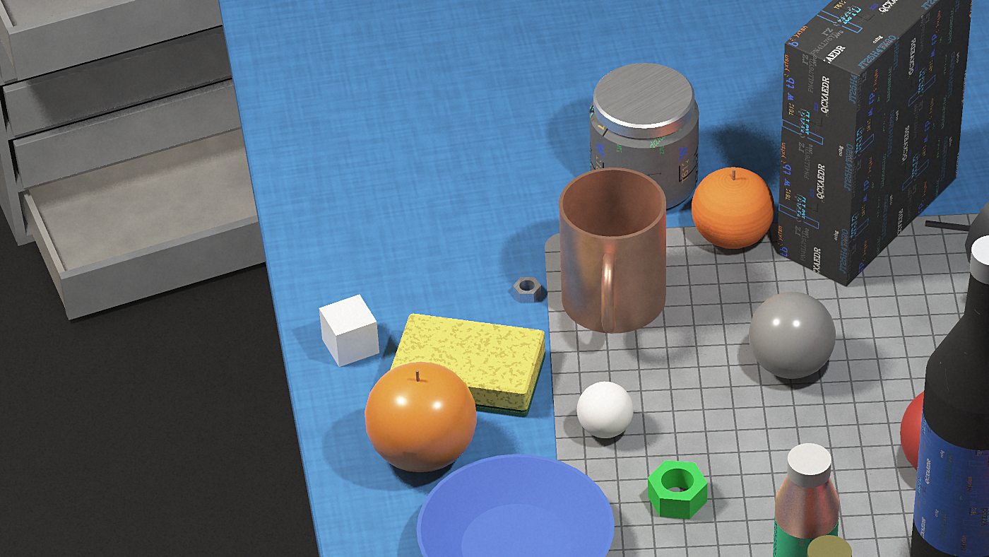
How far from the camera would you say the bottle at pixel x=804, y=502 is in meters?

Around 2.10 m

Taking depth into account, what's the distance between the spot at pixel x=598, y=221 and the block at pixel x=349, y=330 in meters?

Around 0.22 m

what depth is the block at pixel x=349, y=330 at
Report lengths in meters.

Around 2.36 m

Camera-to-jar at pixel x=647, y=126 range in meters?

Around 2.43 m

